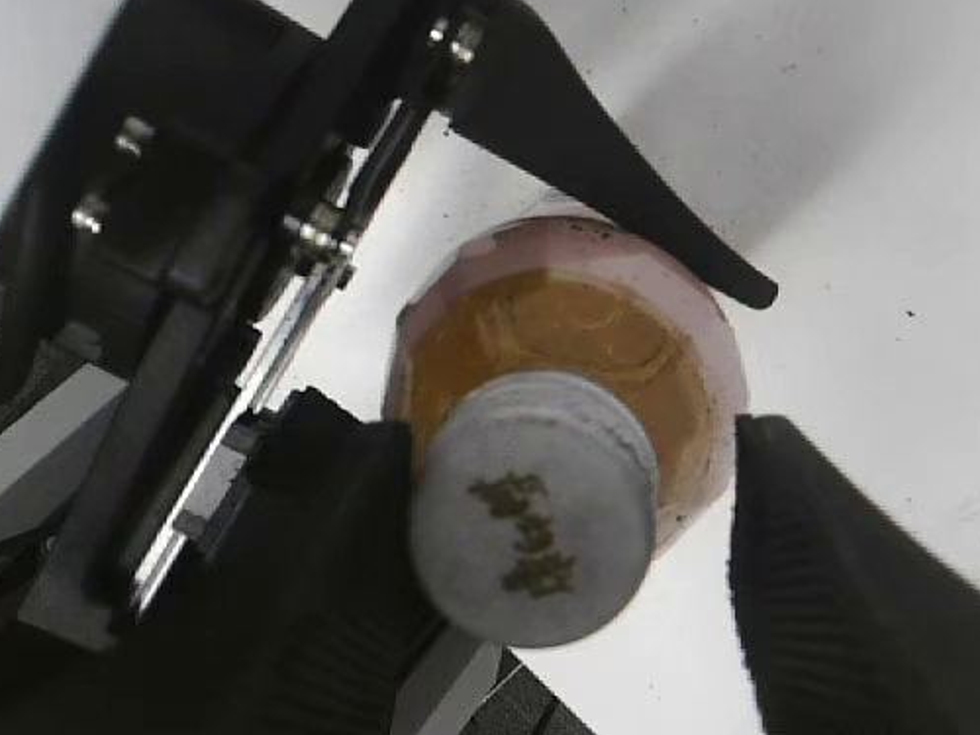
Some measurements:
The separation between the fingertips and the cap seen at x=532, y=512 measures 1.4 cm.
